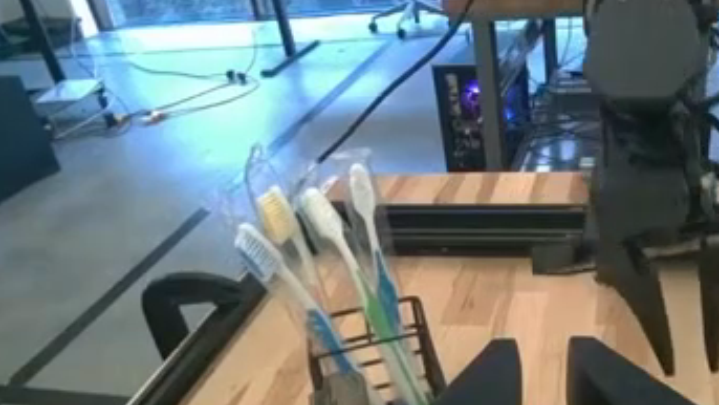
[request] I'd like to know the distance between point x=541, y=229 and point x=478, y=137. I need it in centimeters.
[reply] 193.3
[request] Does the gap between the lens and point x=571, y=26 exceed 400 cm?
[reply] no
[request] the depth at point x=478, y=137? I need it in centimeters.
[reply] 254.6
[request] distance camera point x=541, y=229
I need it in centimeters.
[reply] 65.2
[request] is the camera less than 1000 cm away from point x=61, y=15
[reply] yes
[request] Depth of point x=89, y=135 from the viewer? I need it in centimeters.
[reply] 412.8
